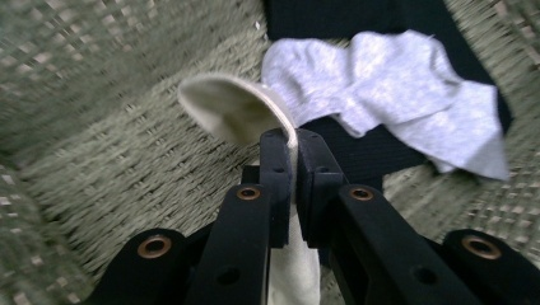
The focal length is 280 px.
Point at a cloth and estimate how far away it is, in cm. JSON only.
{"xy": [385, 81], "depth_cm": 19.0}
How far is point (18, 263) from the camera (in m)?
0.12
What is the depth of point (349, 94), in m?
0.19
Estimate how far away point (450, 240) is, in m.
0.06
